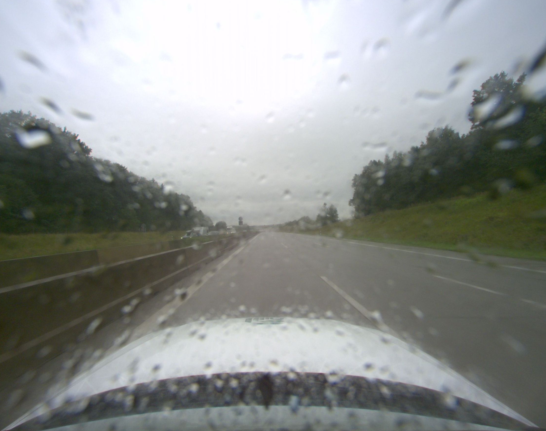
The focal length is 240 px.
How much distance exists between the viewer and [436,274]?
7.62 m

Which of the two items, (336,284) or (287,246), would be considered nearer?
(336,284)

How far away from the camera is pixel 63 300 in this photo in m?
3.00

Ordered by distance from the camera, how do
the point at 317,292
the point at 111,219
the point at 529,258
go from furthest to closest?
the point at 111,219 > the point at 529,258 > the point at 317,292

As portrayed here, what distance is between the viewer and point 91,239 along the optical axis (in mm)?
35602

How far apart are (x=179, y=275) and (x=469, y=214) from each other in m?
28.4

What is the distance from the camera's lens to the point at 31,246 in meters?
25.3

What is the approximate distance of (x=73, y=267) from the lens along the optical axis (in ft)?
21.6

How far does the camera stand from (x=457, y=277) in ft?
23.7

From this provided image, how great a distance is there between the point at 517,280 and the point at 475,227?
57.2 ft

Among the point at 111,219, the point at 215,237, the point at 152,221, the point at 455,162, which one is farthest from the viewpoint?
the point at 152,221

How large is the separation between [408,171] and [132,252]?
5658 cm

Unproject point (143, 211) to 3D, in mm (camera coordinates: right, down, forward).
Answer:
(-42505, -1092, 75545)

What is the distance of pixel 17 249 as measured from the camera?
2336 centimetres

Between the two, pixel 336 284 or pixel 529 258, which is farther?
pixel 529 258

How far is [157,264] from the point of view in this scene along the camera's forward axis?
5.94m

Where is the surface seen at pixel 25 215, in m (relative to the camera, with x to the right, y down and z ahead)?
(-40.46, 0.03, 36.85)

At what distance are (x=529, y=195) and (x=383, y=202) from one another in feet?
130

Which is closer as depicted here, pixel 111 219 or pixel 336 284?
pixel 336 284

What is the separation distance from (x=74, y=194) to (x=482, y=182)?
77.4 meters

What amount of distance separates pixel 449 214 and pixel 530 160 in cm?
1128

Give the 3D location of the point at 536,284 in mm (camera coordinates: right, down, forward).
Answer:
(6865, 1791, 6520)

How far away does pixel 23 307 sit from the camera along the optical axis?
247cm
